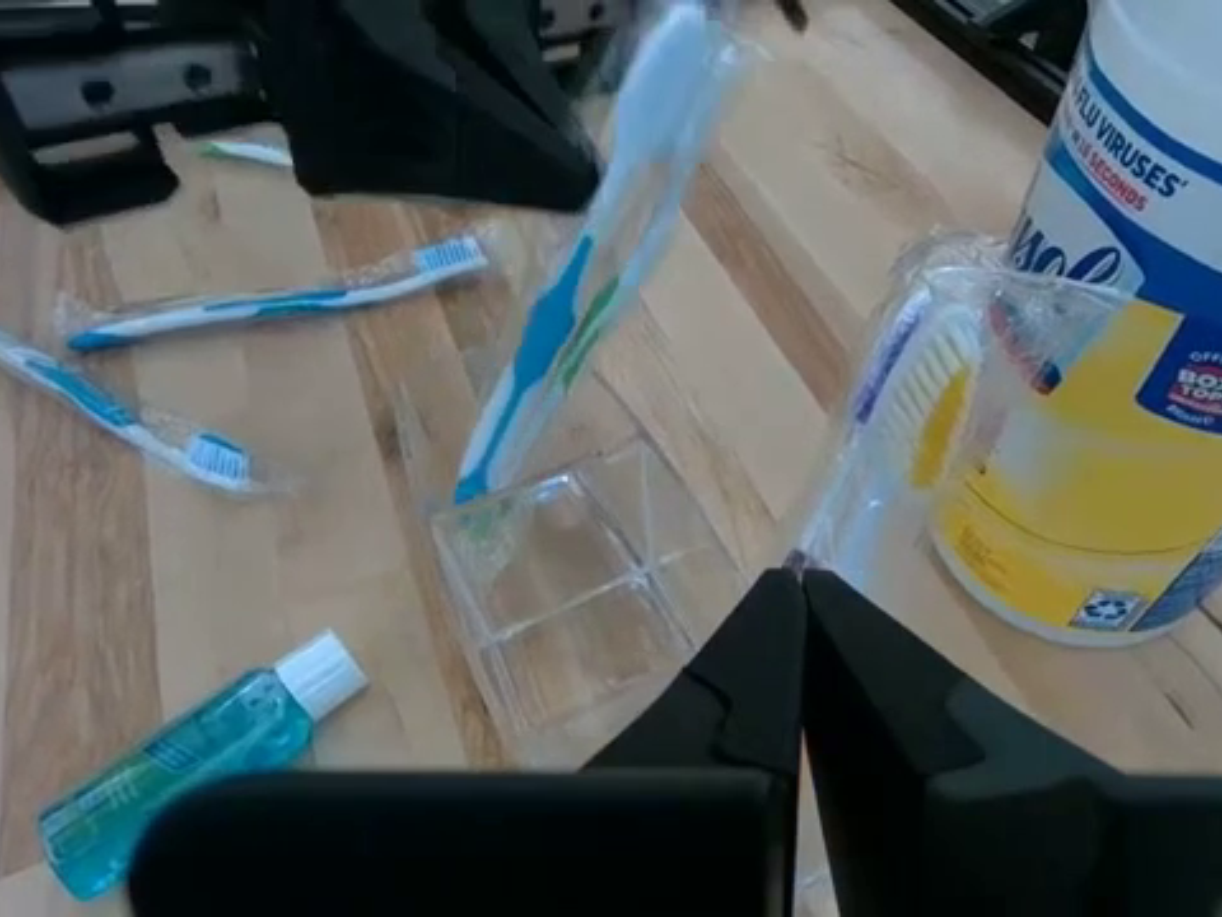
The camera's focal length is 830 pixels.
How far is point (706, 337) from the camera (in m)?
0.375
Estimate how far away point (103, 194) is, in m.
0.183
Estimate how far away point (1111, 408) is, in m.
0.201
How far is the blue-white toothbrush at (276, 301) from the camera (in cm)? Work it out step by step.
True span ≈ 18.3 cm
Endpoints: (73, 348), (485, 255)
Span in pixels = √((485 − 73)² + (348 − 255)²) = 422 px
Depth = focal length × true span / span in pixels = 830 × 18.3 / 422 = 36.0 cm
